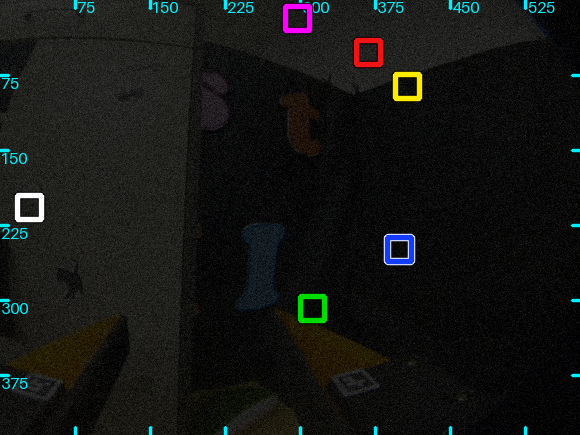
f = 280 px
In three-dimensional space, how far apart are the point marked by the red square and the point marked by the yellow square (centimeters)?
51.6 cm
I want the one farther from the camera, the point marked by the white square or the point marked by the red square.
the point marked by the red square
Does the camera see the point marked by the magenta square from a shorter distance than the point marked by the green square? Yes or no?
no
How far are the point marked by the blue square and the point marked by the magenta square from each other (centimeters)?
191.0 cm
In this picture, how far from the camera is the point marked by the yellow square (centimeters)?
92.6 cm
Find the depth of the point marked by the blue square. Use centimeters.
93.5 cm
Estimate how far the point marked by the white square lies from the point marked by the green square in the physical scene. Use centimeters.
91.8 cm
